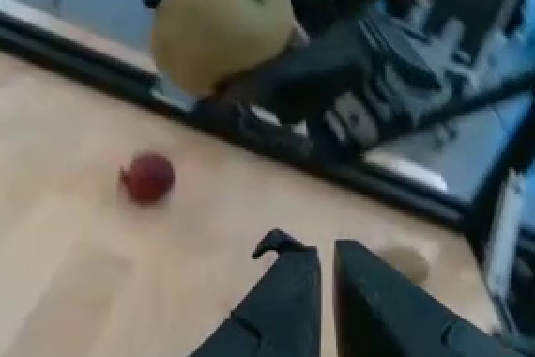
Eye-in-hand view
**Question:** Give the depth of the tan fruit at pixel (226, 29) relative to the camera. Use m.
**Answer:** About 0.229m from the camera.

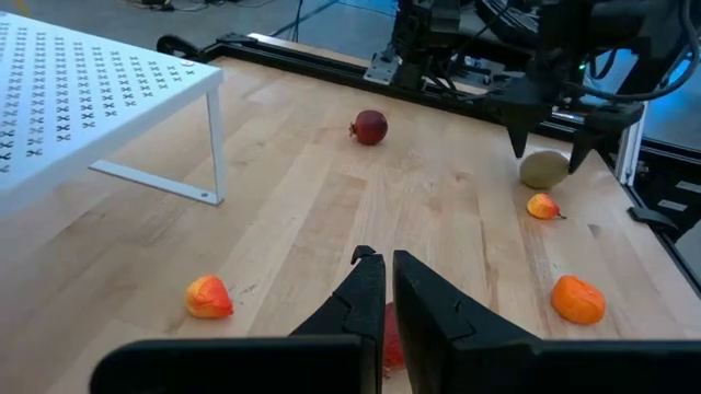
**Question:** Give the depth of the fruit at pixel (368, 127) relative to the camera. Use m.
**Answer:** About 0.487m from the camera.

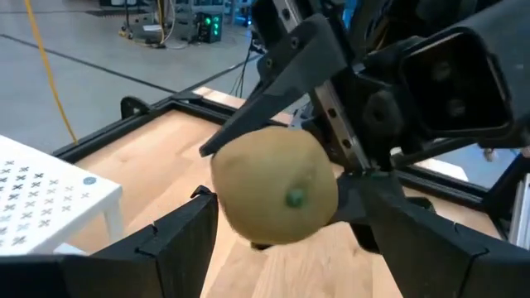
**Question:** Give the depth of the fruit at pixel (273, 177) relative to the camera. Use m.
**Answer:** About 0.088m from the camera.

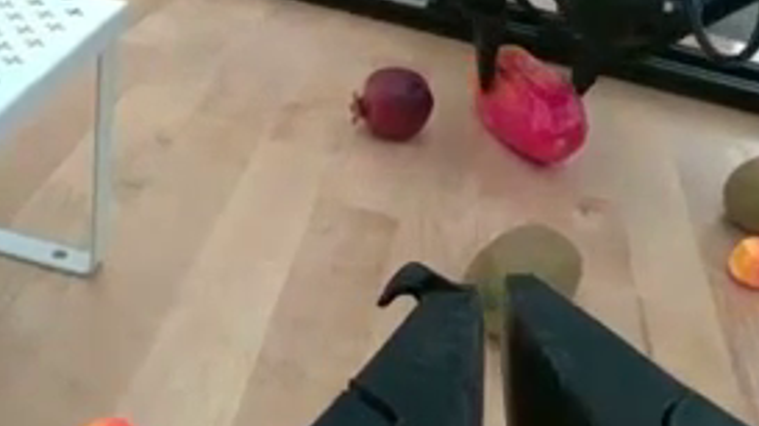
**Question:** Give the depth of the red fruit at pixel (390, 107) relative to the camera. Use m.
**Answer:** About 0.582m from the camera.

